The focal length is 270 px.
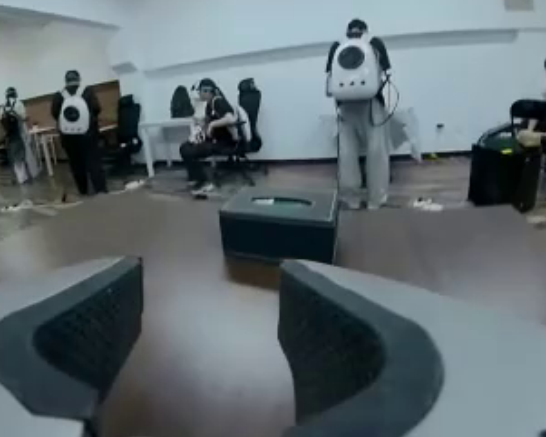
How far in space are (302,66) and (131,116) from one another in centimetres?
259.4

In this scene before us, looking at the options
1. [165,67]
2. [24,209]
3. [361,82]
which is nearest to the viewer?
[361,82]

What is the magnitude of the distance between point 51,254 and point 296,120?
11.581 feet

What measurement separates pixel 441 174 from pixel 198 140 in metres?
2.898

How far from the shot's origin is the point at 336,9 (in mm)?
2827

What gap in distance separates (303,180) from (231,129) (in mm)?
1062

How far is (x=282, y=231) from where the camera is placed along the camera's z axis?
51.5 centimetres

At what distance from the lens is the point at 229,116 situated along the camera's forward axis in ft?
9.610

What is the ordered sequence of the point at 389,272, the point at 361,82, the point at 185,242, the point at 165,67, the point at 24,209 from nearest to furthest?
the point at 389,272
the point at 185,242
the point at 361,82
the point at 24,209
the point at 165,67

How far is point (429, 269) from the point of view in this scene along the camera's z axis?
50.6cm

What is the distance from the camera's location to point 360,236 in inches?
24.38

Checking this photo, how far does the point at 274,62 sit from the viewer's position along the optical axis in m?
3.318

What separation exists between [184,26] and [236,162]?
2173 mm

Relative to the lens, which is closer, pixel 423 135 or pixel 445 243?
pixel 445 243

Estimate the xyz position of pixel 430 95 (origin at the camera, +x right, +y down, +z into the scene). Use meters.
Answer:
(2.092, -1.420, 3.197)

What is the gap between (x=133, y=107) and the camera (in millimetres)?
3482

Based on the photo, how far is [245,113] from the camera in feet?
10.287

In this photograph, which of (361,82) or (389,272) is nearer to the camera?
(389,272)

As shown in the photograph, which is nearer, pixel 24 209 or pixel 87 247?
pixel 87 247

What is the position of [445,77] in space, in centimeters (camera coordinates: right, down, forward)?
(227.7, -159.9, 304.8)

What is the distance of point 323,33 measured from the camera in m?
3.006

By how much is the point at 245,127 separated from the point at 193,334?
3.010m

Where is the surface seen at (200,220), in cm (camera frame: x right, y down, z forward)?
(-19.6, 1.0, 75.5)
